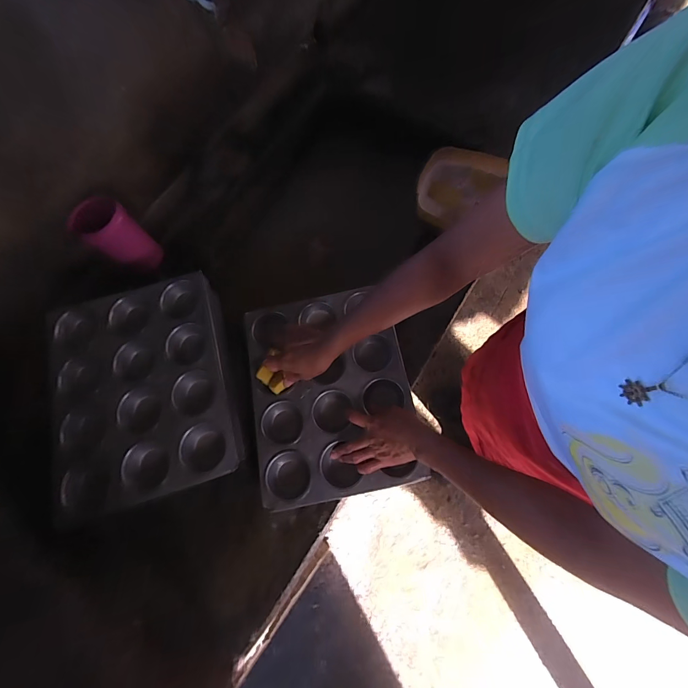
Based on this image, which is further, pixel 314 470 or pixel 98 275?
pixel 98 275

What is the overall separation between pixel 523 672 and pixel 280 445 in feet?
3.92

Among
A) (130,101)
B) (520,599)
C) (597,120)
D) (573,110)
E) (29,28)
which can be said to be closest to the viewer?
(597,120)

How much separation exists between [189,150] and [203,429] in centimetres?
61.4

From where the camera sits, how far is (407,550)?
3.881 ft

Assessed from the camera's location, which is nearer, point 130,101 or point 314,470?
point 314,470

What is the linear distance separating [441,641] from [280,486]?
3.377 feet

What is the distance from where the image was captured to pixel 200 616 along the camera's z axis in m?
0.50

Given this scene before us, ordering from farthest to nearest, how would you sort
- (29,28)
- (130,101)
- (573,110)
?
(130,101)
(29,28)
(573,110)

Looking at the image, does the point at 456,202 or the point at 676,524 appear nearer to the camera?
the point at 676,524

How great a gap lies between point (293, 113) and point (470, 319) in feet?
3.17

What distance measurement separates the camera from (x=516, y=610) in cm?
111.8

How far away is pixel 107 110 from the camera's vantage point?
0.62 metres

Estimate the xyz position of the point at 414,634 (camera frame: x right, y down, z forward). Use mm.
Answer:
(232, 934, 1140)

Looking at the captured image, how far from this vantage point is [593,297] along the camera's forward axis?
8.60 inches

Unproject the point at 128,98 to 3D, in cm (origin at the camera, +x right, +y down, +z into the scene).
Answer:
(-40.4, -46.4, 63.0)

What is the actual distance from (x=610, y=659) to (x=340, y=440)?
4.292 ft

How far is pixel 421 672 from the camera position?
1.11 metres

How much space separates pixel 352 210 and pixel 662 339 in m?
0.78

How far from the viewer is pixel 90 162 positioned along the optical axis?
0.64 meters

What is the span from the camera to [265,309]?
24.56 inches

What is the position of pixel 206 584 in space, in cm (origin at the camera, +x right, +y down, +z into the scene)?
(-19.7, 34.6, 51.9)

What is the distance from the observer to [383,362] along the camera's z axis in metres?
0.58
